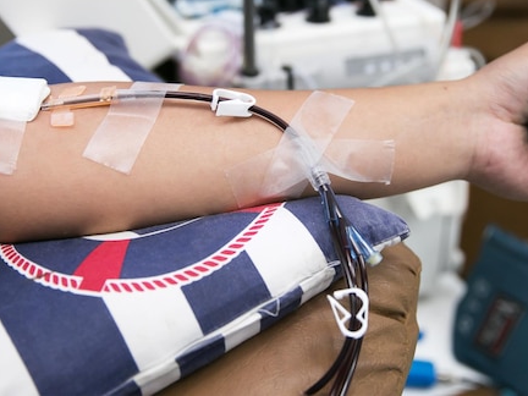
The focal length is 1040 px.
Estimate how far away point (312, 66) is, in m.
0.735
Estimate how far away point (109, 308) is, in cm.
46.5
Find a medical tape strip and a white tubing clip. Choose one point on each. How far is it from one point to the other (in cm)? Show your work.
Medical tape strip: pixel (312, 154), depth ≈ 53.7 cm
White tubing clip: pixel (346, 313), depth ≈ 47.8 cm
Difference across the image ≈ 7.6 cm
Depth difference = 53.7 - 47.8 = 5.9 cm
Total distance = √(difference across the image² + depth difference²) = √(7.6² + 5.9²) = 9.6 cm
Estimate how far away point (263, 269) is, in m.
0.482
